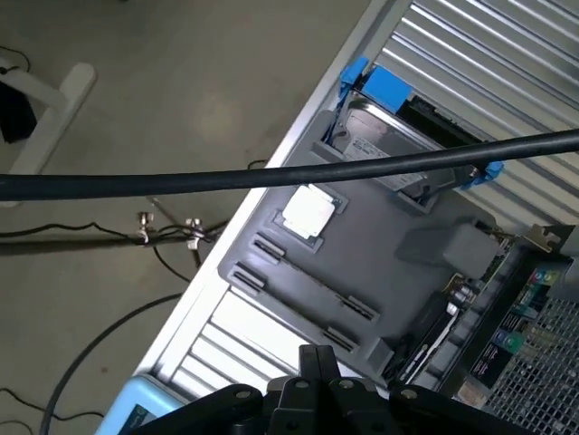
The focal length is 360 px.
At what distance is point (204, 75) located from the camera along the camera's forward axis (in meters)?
1.282

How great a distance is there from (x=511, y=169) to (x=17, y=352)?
1.564 meters

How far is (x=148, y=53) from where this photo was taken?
129.5 centimetres

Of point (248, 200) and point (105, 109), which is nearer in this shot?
point (248, 200)

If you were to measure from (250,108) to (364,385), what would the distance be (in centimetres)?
125.3

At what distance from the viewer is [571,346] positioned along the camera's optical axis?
26.4 cm

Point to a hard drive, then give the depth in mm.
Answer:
(384, 136), 244 mm

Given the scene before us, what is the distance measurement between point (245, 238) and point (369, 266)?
0.428ft

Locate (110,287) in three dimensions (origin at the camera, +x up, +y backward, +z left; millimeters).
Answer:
(-231, -1243, 625)

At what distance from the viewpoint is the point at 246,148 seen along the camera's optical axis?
1.259m

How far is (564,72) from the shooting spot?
37.8 centimetres

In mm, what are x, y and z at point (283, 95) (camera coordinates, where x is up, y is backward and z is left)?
(448, -1264, 18)

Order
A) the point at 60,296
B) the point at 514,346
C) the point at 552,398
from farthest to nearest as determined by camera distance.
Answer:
the point at 60,296 → the point at 514,346 → the point at 552,398

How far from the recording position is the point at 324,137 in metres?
0.341

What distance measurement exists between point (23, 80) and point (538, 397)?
4.529ft

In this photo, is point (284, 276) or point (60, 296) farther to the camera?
point (60, 296)

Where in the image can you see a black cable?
(271,175)

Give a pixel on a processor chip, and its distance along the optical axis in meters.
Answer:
(311, 211), 0.355 meters

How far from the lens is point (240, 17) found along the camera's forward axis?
1.290 meters

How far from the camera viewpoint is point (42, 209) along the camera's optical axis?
50.17 inches
